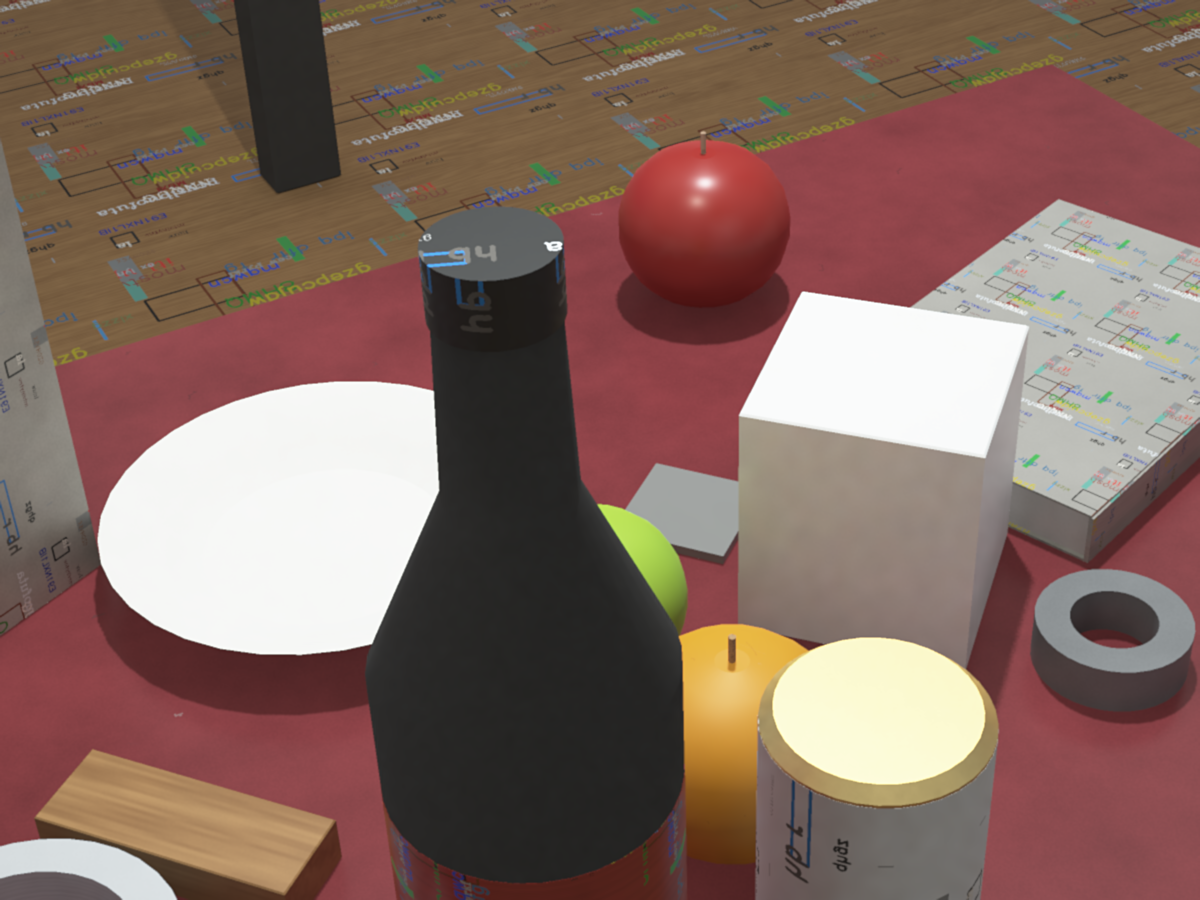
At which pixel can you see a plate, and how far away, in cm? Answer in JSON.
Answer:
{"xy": [277, 517], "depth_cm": 82.6}

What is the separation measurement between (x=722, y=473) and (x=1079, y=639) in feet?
0.592

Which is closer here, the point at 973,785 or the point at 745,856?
the point at 973,785

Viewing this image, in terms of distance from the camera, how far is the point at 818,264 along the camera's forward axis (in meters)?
0.979

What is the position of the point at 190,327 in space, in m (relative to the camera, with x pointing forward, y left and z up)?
(0.954, 0.194, 0.058)

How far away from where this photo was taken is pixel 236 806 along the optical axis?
0.675 metres

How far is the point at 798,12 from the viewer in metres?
3.030

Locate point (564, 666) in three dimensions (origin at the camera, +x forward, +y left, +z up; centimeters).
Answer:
(44.6, 0.8, -4.8)

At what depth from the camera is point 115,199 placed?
2637 mm

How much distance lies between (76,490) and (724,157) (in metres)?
0.328

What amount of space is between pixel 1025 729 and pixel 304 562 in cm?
28.8

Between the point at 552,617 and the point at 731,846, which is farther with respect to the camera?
the point at 731,846

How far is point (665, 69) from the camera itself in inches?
113.75

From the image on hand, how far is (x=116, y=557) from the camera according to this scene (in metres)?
0.781

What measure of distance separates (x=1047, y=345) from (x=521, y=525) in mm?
490

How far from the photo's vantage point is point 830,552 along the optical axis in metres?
0.730

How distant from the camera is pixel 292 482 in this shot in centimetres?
84.5

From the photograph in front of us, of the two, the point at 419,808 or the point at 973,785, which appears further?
the point at 973,785

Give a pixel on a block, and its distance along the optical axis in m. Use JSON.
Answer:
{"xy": [194, 831], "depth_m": 0.667}
